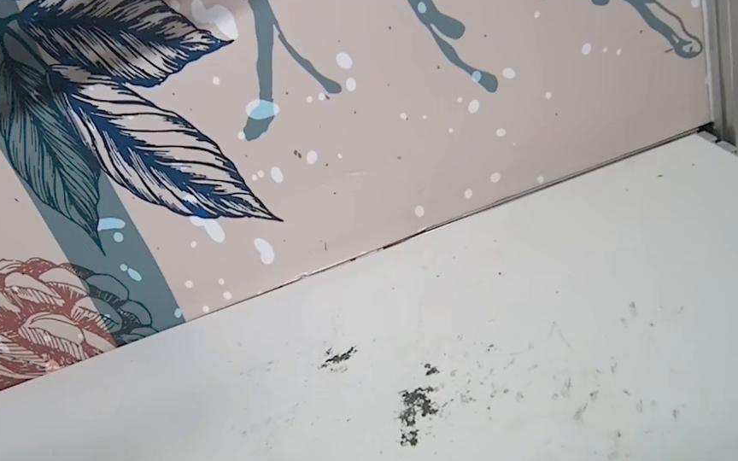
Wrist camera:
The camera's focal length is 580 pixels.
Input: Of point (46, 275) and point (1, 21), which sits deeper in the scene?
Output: Point (46, 275)
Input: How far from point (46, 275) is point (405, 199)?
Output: About 388 mm
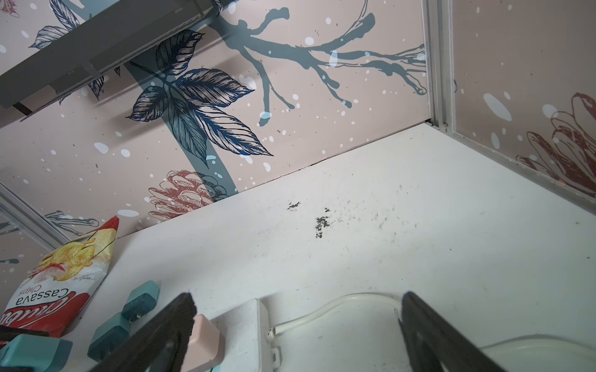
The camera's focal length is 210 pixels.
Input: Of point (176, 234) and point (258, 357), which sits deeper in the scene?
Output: Point (176, 234)
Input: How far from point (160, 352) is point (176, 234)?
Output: About 526 mm
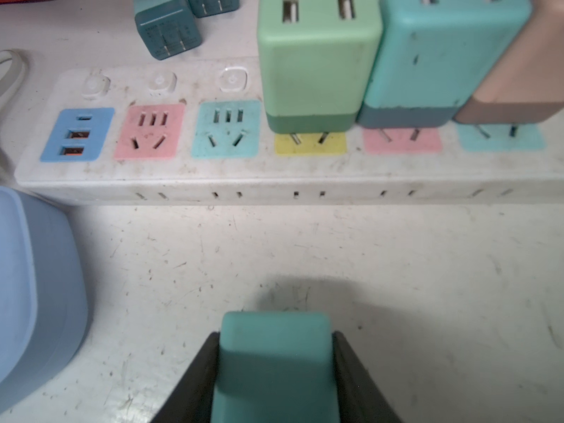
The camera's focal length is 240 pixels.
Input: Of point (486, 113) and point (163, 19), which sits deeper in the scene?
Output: Point (163, 19)
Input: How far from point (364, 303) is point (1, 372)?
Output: About 152 mm
